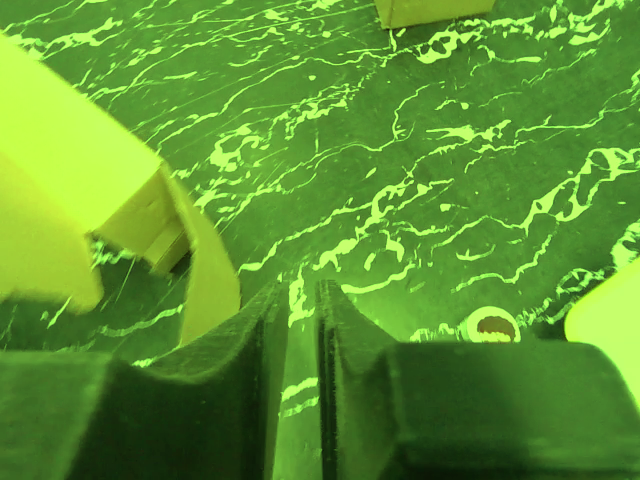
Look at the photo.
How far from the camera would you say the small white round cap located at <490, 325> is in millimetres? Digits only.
238
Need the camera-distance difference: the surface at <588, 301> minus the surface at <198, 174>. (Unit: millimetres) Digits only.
-90
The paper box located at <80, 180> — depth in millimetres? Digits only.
202
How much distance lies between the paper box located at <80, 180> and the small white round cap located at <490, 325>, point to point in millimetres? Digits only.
245
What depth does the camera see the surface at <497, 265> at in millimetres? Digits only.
265
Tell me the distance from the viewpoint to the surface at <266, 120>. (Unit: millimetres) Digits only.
317
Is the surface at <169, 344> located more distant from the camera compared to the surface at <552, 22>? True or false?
false
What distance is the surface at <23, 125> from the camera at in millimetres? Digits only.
212
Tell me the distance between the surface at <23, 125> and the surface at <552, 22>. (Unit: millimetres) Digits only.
399
